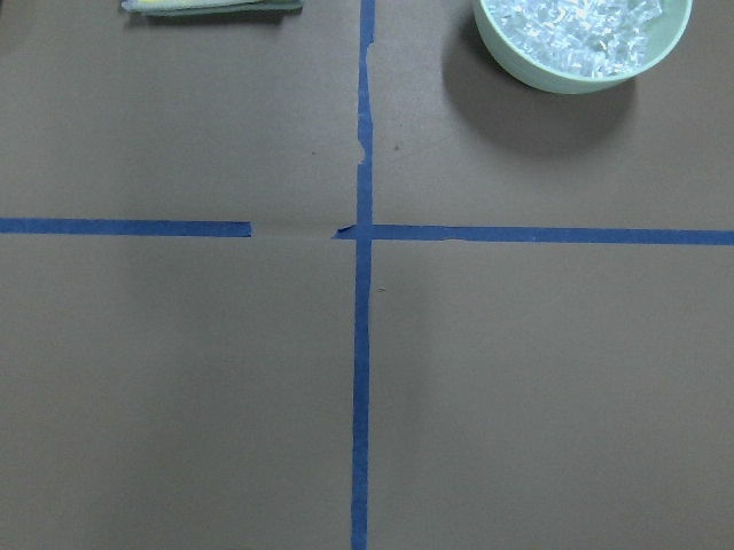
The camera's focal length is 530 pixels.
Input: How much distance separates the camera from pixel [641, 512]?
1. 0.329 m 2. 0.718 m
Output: 1
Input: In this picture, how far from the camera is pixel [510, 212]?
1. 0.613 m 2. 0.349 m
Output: 2
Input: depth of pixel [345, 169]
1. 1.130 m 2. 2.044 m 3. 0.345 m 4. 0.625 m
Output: 3
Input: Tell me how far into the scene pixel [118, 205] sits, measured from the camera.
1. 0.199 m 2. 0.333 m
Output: 2
